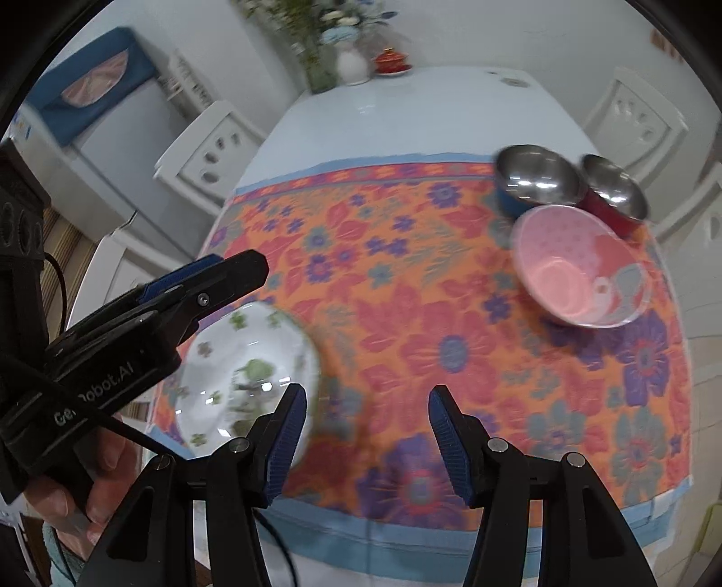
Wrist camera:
Compare the depth of the pink bowl @ (582, 267) and the blue steel bowl @ (533, 181). Which is farther? Reply in plain English.
The blue steel bowl lies farther out.
What distance is the orange floral cloth @ (406, 316) from the camera at? Reply in plain English.
Close to 28.5 centimetres.
Would the spot at pixel (405, 185) be more than 15 centimetres from the camera in this shot?
Yes
How far back from the lens is the spot at pixel (369, 471)? Reply in plain English.
23.3 centimetres from the camera.
Please identify which of the spot at pixel (318, 278) and the spot at pixel (468, 549) is nearest the camera. Reply in plain English.
It looks like the spot at pixel (468, 549) is nearer.
